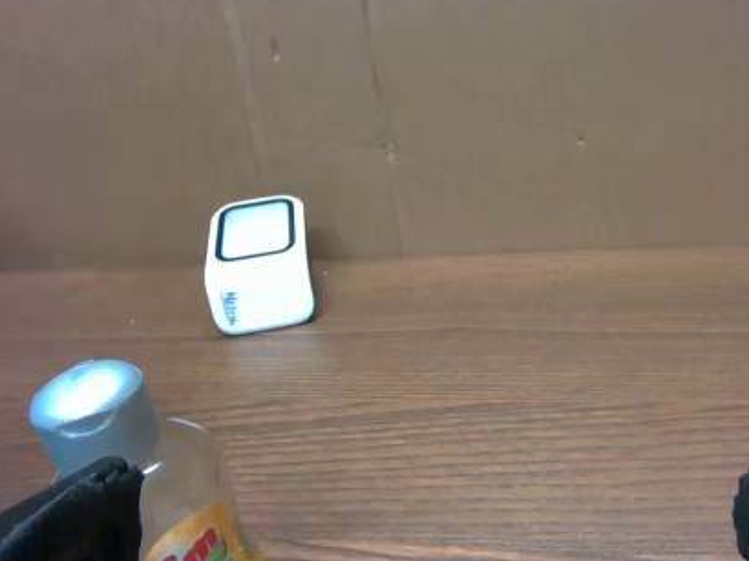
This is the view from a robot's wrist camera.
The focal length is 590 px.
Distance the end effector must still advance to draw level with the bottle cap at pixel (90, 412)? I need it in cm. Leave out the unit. 7.4
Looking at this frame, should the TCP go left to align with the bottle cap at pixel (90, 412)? yes
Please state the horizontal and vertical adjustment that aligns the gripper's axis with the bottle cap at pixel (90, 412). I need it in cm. 11.2 left and 4.3 down
